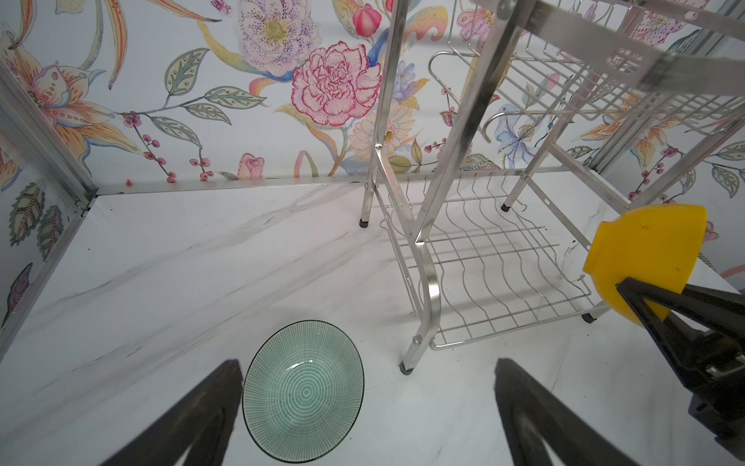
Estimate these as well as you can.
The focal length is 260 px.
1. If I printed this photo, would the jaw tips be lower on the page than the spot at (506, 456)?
No.
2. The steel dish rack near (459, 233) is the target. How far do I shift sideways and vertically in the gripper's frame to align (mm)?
You'd move 175 mm to the right and 144 mm down.
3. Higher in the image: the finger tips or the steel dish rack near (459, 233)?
In the image, the steel dish rack near (459, 233) appears higher than the finger tips.
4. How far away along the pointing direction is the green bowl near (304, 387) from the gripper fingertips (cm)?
Around 12.2 cm forward.
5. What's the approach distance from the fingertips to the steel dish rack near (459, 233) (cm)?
Roughly 36.9 cm.
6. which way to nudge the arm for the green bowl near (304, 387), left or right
From what I can see, left.
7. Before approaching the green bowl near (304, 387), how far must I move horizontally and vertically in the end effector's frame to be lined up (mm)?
The sideways and vertical offset from the gripper's axis to the green bowl near (304, 387) is 69 mm to the left and 188 mm down.
